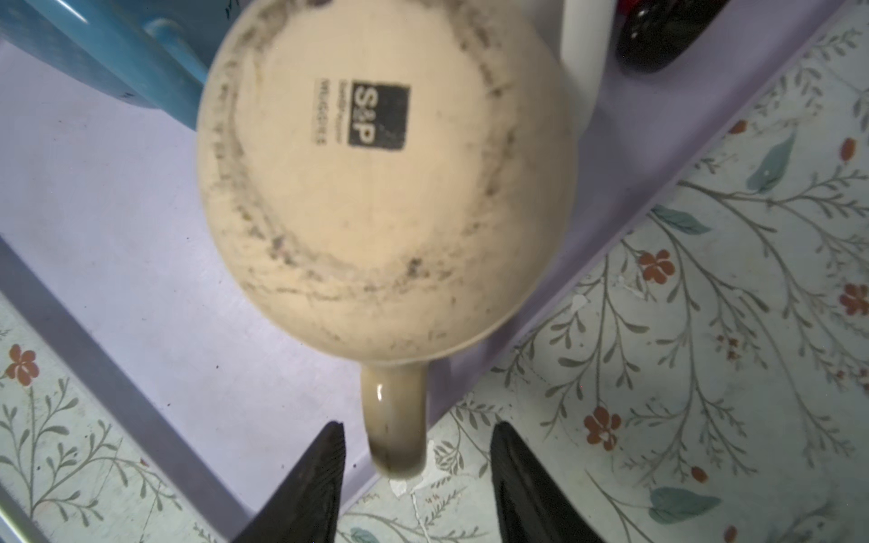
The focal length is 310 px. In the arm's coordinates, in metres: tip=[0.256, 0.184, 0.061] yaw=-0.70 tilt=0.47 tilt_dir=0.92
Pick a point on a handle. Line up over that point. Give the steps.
Handle: at (393, 385)
Going straight down, the gripper lands at: (415, 439)
Gap right in the image ≈ -0.005 m
Gap up in the image ≈ 0.022 m
Image right, in the arm's axes = (cos(yaw), sin(yaw)) = (cos(-0.70), sin(-0.70)) = (0.765, -0.644)
Image up, in the arm's axes = (-sin(yaw), cos(yaw)) = (0.644, 0.765)
Move = gap right * image right + gap up * image up = -0.005 * (0.765, -0.644) + 0.022 * (0.644, 0.765) = (0.010, 0.020) m
New position = tip + move = (0.256, 0.184) + (0.010, 0.020) = (0.266, 0.204) m
Distance to move = sqrt(0.010^2 + 0.020^2) = 0.022 m
Lined up already (within 0.02 m)? 0.022 >= 0.02, so no
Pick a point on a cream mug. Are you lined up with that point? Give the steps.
Cream mug: at (390, 123)
Going straight down, the gripper lands at: (415, 439)
Gap right in the image ≈ -0.003 m
Gap up in the image ≈ 0.073 m
Image right, in the arm's axes = (cos(yaw), sin(yaw)) = (cos(-0.70), sin(-0.70)) = (0.765, -0.644)
Image up, in the arm's axes = (-sin(yaw), cos(yaw)) = (0.644, 0.765)
Move = gap right * image right + gap up * image up = -0.003 * (0.765, -0.644) + 0.073 * (0.644, 0.765) = (0.045, 0.058) m
New position = tip + move = (0.256, 0.184) + (0.045, 0.058) = (0.301, 0.242) m
Distance to move = sqrt(0.045^2 + 0.058^2) = 0.073 m
Lined up (within 0.02 m)? 0.073 >= 0.02, so no
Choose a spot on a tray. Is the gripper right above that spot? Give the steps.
Tray: at (116, 279)
Going straight down, the gripper lands at: (415, 439)
Gap right in the image ≈ -0.147 m
Gap up in the image ≈ 0.044 m
Image right, in the arm's axes = (cos(yaw), sin(yaw)) = (cos(-0.70), sin(-0.70)) = (0.765, -0.644)
Image up, in the arm's axes = (-sin(yaw), cos(yaw)) = (0.644, 0.765)
Move = gap right * image right + gap up * image up = -0.147 * (0.765, -0.644) + 0.044 * (0.644, 0.765) = (-0.084, 0.128) m
New position = tip + move = (0.256, 0.184) + (-0.084, 0.128) = (0.172, 0.312) m
Distance to move = sqrt((-0.084)^2 + 0.128^2) = 0.153 m
Lined up (within 0.02 m)? 0.153 >= 0.02, so no
